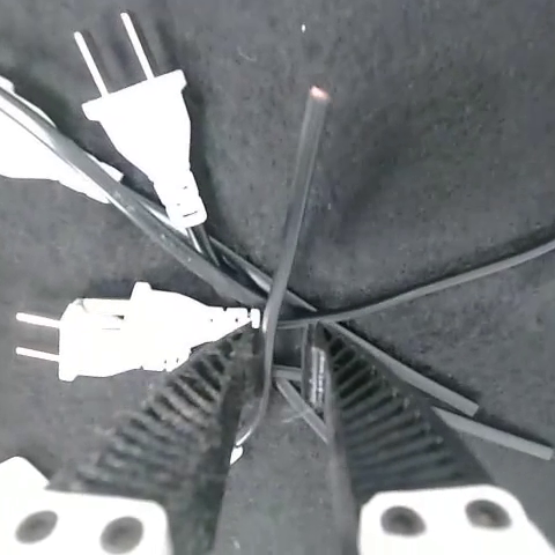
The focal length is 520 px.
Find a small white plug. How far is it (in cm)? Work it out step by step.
Position in the image: (152, 330)
Endpoints: (59, 335), (259, 316)
Apparent span = √((259 - 59)² + (335 - 316)²) = 201 px
Real span ≈ 6.0 cm
Depth = focal length · real span / apparent span = 520 · 6.0 / 201 = 15.5 cm
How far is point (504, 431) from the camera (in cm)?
17.1
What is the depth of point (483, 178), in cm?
13.7
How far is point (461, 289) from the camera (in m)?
0.15
